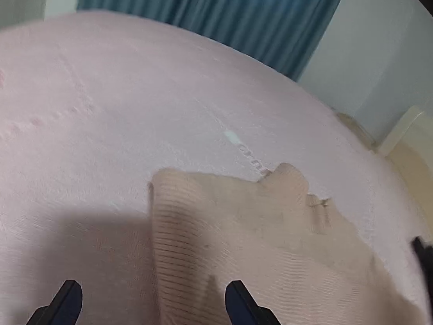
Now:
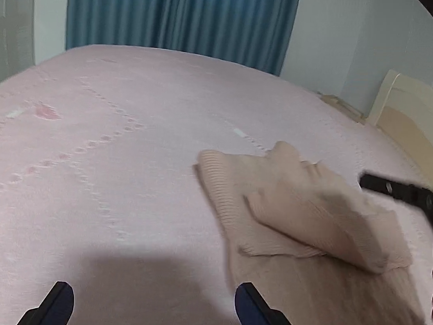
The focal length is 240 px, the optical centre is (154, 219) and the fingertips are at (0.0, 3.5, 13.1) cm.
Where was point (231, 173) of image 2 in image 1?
[198, 210]
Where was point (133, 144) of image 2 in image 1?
[67, 133]
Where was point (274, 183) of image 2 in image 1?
[261, 232]
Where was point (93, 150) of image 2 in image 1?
[10, 138]
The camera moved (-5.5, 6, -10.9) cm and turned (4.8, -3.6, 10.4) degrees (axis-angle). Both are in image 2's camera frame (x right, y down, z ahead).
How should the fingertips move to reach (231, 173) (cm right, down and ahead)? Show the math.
Same point in image 1: (198, 210)
Lens distortion: small
Without the rotation = (198, 210) rotated by (-4.8, 3.6, -10.4) degrees = (213, 221)
Shift in y = 221 - 173 = 48 px
Pixels from centre = 221 - 219 = 2 px
Depth = (focal length * move down - pixels from centre * move ahead) / shift = (240 * 6 - 2 * (-10.9)) / 48 = (1440 - (-21.8)) / 48 = 1461.8 / 48 = 30.5 cm
Right of the camera ≈ 10.2 cm
Down from the camera ≈ -6.0 cm
Offset = (right, down, depth) - fingertips = (10.2, -6.0, 30.5) - (0.0, 3.5, 13.1) = (10.2, -9.5, 17.4) cm
Would the fingertips close on that exact spot? no
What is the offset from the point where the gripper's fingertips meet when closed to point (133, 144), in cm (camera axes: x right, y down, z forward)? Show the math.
Same point in image 1: (67, 133)
Lens distortion: too large to triangulate
Estimated depth ≈ 34.2 cm
Right of the camera ≈ -3.1 cm
Down from the camera ≈ -11.1 cm
Offset = (right, down, depth) - fingertips = (-3.1, -11.1, 34.2) - (0.0, 3.5, 13.1) = (-3.1, -14.6, 21.1) cm
Would the fingertips close on that exact spot? no
